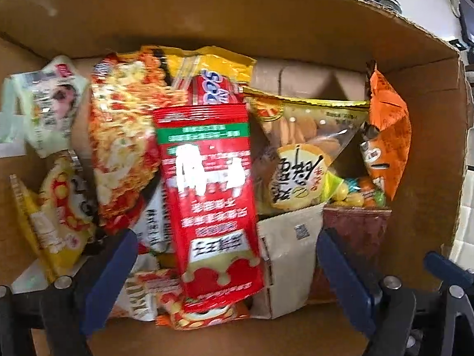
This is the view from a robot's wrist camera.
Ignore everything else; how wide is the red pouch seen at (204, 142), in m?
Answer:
0.052m
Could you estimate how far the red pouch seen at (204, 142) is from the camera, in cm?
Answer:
14.7cm
